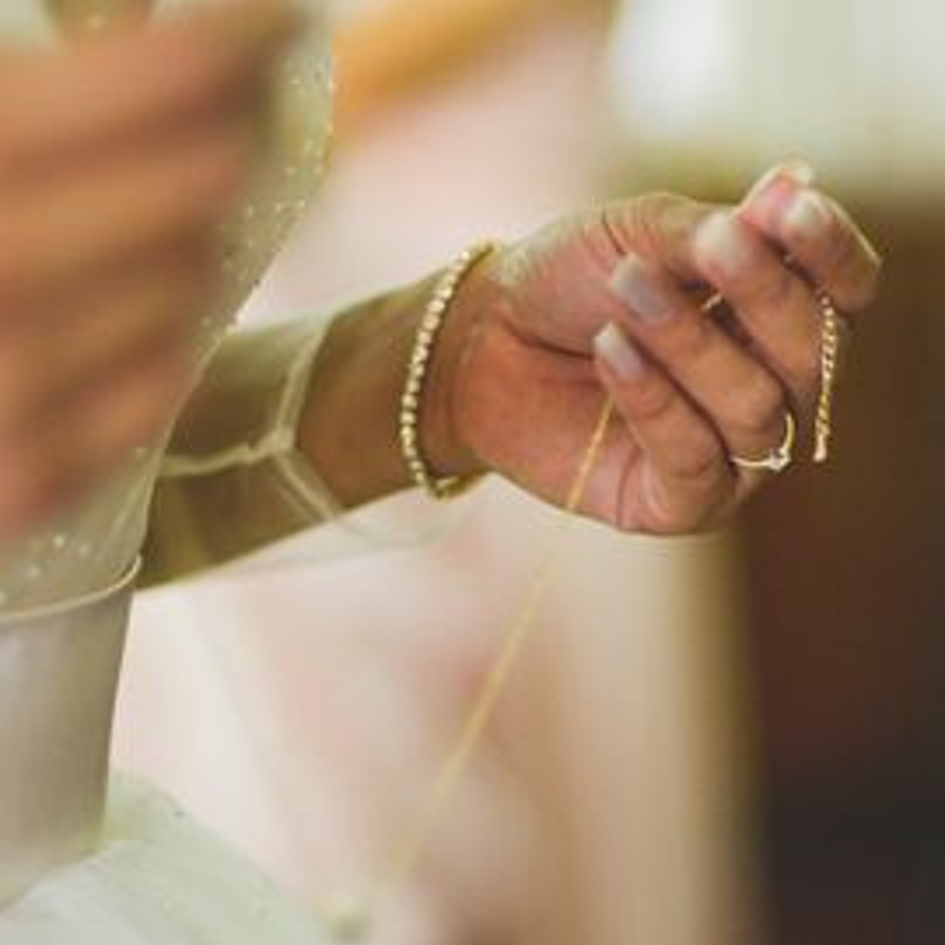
Q1. Distance, the pearl bracelet at (425,372) to the blurred pink gown at (414,628)? Give it in feet. Just the number.
A1. 3.7

Q2. Distance, point (260,404) to point (572,404)? Give it in feet. Just the number.
A2. 0.4

Q3. Distance, point (190,897) to point (148,89)? Give it in feet. Just the number.
A3. 1.1

Q4. What distance is the pearl bracelet from the camera at? Give it in feet. Just the number.
A4. 4.0

Q5. Which of point (572,404) and the blurred pink gown is at the front, depth-wise?
A5. point (572,404)

Q6. Work out how far point (148,89) is from the camera's viewpoint. Give it in feet. Just the number.
A6. 2.9

Q7. How far off is point (190,897) from whoever took this picture? Give it in feet. Just the number.
A7. 3.9

Q8. From the camera, how far is point (260,404)? Give it in feet. Just the number.
A8. 4.1

